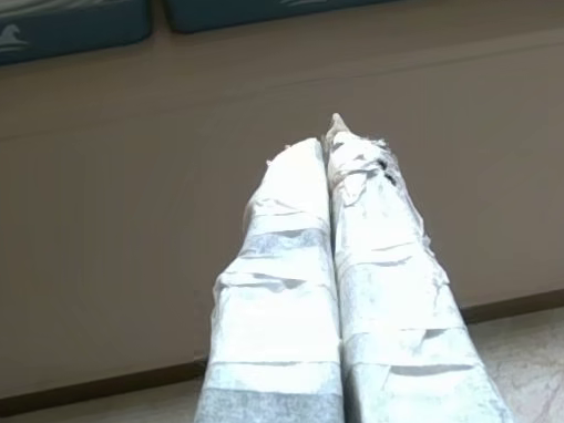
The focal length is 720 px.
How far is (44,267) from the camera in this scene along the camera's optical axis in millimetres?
663

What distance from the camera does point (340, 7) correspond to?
0.629 m

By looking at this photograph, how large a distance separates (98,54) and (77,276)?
0.213m

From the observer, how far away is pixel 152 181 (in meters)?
0.619

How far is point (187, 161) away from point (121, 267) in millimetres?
140

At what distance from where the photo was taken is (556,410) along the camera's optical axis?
779 millimetres

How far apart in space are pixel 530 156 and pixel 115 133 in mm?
383

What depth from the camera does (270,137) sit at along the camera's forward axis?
2.003 feet

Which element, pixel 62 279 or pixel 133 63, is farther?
pixel 62 279

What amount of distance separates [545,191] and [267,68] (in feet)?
1.045

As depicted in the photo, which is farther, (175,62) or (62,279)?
(62,279)

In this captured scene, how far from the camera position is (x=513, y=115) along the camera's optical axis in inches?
25.20

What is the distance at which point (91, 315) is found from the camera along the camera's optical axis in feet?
2.364

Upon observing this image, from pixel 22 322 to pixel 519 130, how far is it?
514 millimetres

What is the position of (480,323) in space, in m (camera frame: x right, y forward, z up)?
(0.237, 0.866, -0.135)

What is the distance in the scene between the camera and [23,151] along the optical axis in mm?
573

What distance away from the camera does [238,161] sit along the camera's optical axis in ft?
2.035

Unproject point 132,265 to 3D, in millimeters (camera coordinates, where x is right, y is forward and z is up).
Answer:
(-144, 682, -52)

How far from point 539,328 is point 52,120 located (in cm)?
60.3

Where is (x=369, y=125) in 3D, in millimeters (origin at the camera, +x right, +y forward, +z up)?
(75, 621, 74)
